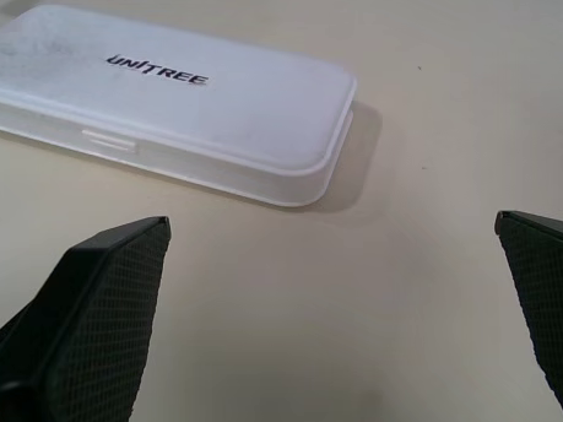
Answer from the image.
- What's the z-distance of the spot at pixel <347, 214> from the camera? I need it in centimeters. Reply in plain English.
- 20.8 centimeters.
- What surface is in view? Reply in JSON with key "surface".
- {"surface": "plain beige tabletop"}
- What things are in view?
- A white plastic case, two black gripper fingers, a table
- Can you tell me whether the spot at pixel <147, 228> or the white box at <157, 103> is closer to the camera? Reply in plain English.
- The closer one is the spot at pixel <147, 228>.
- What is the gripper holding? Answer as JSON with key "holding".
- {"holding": null}
